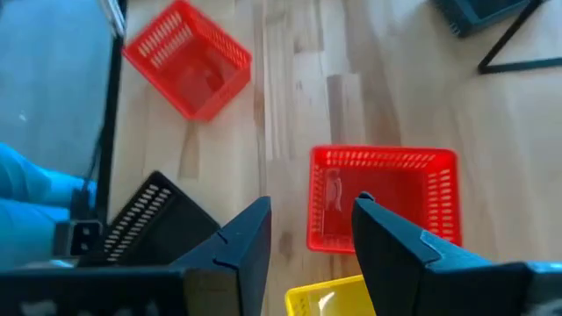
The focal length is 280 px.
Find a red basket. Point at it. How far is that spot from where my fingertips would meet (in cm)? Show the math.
Where the fingertips would meet: pixel (313, 207), depth ≈ 10.9 cm
Red basket: pixel (186, 55), depth ≈ 42.4 cm
Forward = object depth - fingertip depth = 42.4 - 10.9 = 31.5 cm
Right of the fingertips ≈ -15.9 cm
Down from the fingertips ≈ -17.3 cm
Distance = sqrt(forward^2 + right^2 + down^2) = sqrt(31.5^2 + (-15.9)^2 + (-17.3)^2) = 39.3 cm
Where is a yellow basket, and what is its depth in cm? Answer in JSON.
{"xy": [336, 298], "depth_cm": 32.9}
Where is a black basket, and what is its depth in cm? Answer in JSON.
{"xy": [161, 226], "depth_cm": 37.6}
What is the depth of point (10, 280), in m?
0.034
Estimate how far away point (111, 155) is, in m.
0.408
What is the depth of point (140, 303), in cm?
3.5
